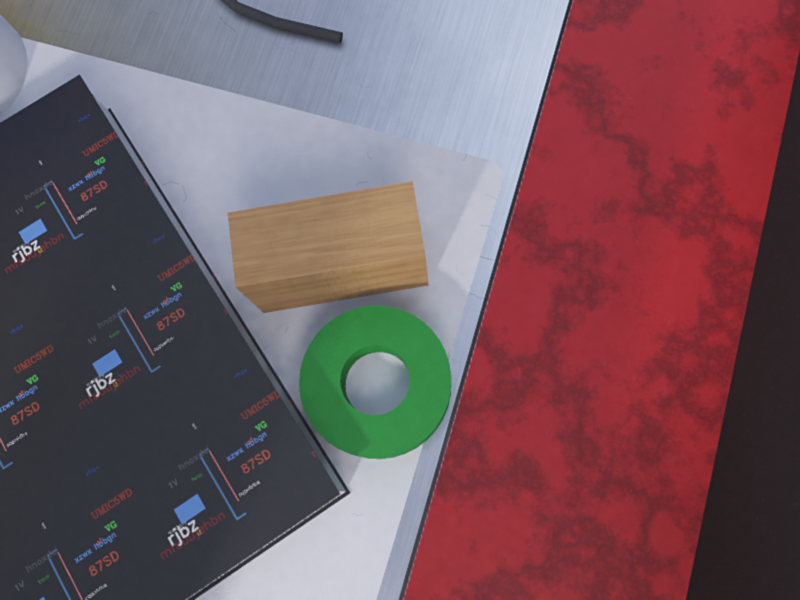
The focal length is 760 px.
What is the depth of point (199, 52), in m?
0.42
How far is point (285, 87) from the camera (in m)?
0.41
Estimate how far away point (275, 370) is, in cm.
37.1
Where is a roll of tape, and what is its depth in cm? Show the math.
Position in the image: (343, 354)
Opposite edges: (375, 305), (375, 458)
Size in pixels = 458 − 305 = 153 px
True size ≈ 7.0 cm
Depth = focal length × true size ÷ size in pixels = 760 × 7.0 ÷ 153 = 34.8 cm
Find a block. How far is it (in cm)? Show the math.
Position in the image: (328, 248)
Opposite edges: (233, 265), (421, 233)
Size in pixels = √((421 − 233)² + (265 − 233)²) = 191 px
True size ≈ 8.3 cm
Depth = focal length × true size ÷ size in pixels = 760 × 8.3 ÷ 191 = 33.0 cm
